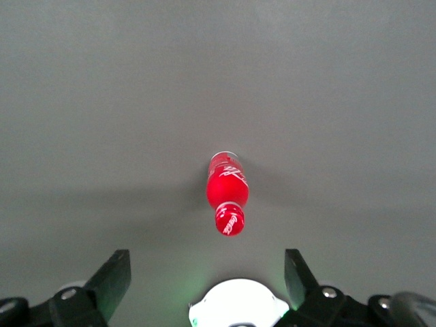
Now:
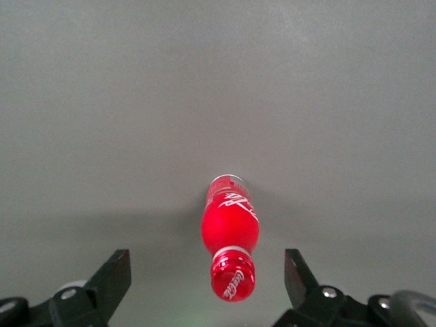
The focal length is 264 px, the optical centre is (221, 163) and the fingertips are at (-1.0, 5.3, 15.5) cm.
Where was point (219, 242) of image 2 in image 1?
[220, 199]
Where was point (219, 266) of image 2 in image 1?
[220, 213]
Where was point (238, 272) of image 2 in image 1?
[233, 216]
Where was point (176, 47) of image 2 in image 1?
[181, 47]
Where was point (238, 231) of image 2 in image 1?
[233, 192]
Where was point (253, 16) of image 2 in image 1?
[246, 21]
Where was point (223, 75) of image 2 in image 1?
[221, 70]
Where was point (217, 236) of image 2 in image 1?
[218, 196]
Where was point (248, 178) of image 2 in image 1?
[242, 154]
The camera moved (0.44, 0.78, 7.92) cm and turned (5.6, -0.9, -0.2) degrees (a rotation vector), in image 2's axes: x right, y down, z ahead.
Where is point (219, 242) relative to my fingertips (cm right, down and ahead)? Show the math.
Same point in image 1: (220, 199)
Lens distortion: small
With the camera's turn undone = (220, 199) rotated by (-5.6, 0.9, 0.2) degrees = (224, 226)
Parallax in y = 226 - 242 = -16 px
Pixels from centre = 226 - 163 = 63 px
Depth = (focal length * move down - pixels from centre * move ahead) / parallax = (264 * 0.78 - 63 * 7.92) / (-16) = (205.92 - 498.96) / (-16) = -293.04 / (-16) = 18.3 cm
Right of the camera = (x - centre x) * depth / focal length = (219 - 221) * 18.3 / 264 = -0.1 cm
Down from the camera = (y - centre y) * depth / focal length = (242 - 163) * 18.3 / 264 = 5.5 cm
From the fingertips = (right, down, depth) - fingertips = (-0.1, 5.5, 18.3) - (-1.0, 5.3, 15.5) = (0.9, 0.2, 2.8) cm
Between the fingers? no
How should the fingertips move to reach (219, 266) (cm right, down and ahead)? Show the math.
Same point in image 1: (220, 213)
Lens distortion: small
With the camera's turn undone = (220, 213) rotated by (-5.6, 0.9, 0.2) degrees = (224, 240)
Parallax in y = 240 - 266 = -26 px
Pixels from centre = 240 - 163 = 77 px
Depth = (focal length * move down - pixels from centre * move ahead) / parallax = (264 * 0.78 - 77 * 7.92) / (-26) = (205.92 - 609.84) / (-26) = -403.92 / (-26) = 15.5 cm
Right of the camera = (x - centre x) * depth / focal length = (219 - 221) * 15.5 / 264 = -0.1 cm
Down from the camera = (y - centre y) * depth / focal length = (266 - 163) * 15.5 / 264 = 6.0 cm
From the fingertips = (right, down, depth) - fingertips = (-0.1, 6.0, 15.5) - (-1.0, 5.3, 15.5) = (0.9, 0.7, 0.0) cm
Between the fingers? yes
